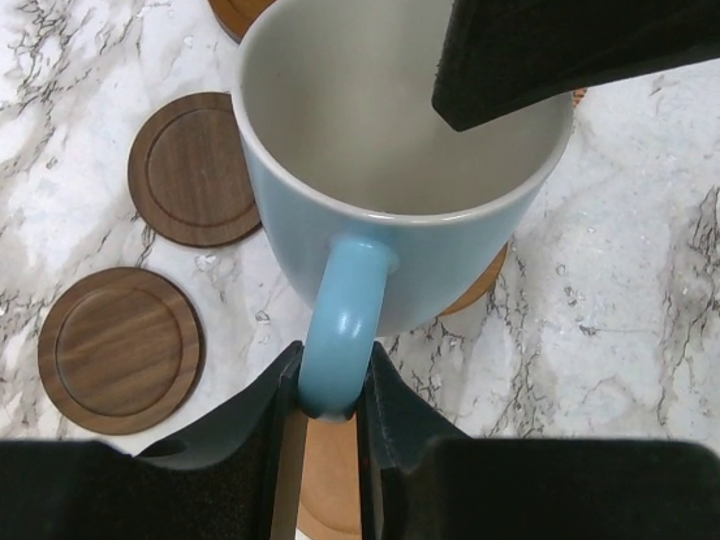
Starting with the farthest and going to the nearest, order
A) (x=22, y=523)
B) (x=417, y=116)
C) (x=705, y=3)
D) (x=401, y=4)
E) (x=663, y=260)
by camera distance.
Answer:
(x=663, y=260), (x=417, y=116), (x=401, y=4), (x=705, y=3), (x=22, y=523)

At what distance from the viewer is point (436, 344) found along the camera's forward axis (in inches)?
10.87

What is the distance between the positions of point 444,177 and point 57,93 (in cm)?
25.4

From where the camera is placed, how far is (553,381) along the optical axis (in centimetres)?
27.3

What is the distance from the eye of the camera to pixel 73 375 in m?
0.269

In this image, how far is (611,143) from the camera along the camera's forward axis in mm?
292

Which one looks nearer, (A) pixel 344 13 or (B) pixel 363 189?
(A) pixel 344 13

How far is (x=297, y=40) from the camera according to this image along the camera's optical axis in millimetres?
143

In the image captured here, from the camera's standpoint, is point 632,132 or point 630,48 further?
point 632,132

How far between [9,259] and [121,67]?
0.128 metres

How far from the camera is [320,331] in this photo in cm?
10.3

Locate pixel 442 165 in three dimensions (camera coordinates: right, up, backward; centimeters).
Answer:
(2.7, 3.4, -16.9)

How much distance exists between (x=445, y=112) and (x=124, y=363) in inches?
8.86

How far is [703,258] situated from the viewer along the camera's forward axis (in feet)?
0.925

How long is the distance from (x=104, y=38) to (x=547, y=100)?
28.0cm

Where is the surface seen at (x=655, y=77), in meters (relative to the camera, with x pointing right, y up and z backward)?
(0.171, 0.111, -0.298)

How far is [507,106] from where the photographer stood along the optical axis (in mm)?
118

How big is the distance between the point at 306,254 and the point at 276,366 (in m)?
0.027

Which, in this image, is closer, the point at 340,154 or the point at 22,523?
the point at 22,523

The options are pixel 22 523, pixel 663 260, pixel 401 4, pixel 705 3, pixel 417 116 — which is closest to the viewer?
pixel 22 523

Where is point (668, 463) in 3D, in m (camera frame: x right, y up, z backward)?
(0.021, -0.013, -0.034)

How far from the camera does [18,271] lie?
0.932 ft

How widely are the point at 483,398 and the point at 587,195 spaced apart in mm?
128
